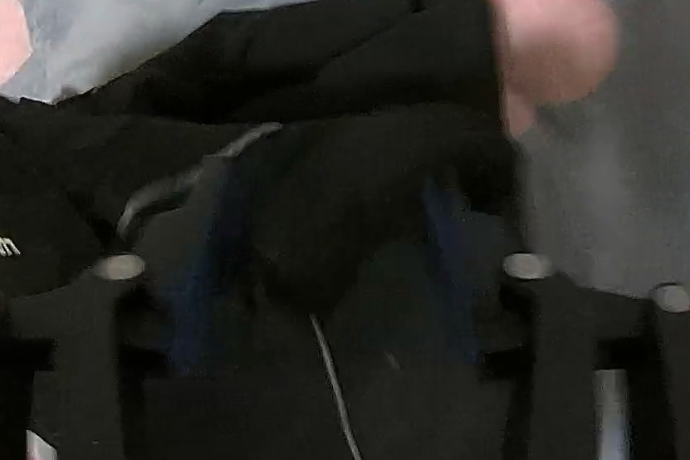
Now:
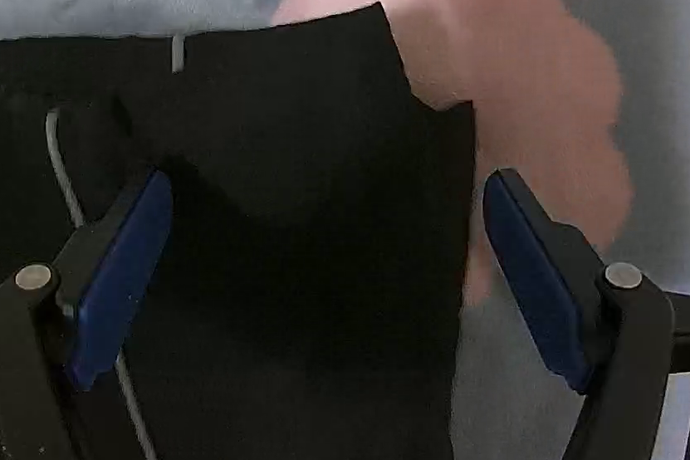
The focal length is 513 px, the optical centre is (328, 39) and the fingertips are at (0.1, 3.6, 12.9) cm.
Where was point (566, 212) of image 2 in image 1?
[571, 54]
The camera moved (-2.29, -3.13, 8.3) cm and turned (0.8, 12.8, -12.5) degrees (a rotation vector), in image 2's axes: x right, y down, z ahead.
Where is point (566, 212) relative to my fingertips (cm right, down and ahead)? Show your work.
Same point in image 1: (571, 54)
Lens distortion: large, but it mostly cancels out here
Corrected for the turn = (571, 54) rotated by (-0.8, -12.8, 12.5) degrees = (434, 96)
Disparity in x = 434 - 566 = -132 px
Pixels from centre = 434 - 328 = 106 px
Depth = (focal length * move right - pixels from centre * move ahead) / disparity = (513 * (-2.29) - 106 * 8.3) / (-132) = (-1174.77 - 879.8) / (-132) = -2054.57 / (-132) = 15.6 cm
Right of the camera: about 8.2 cm
Down from the camera: about 5.9 cm
Offset = (right, down, depth) - fingertips = (8.2, 5.9, 15.6) - (0.1, 3.6, 12.9) = (8.1, 2.3, 2.7) cm
Between the fingers? no
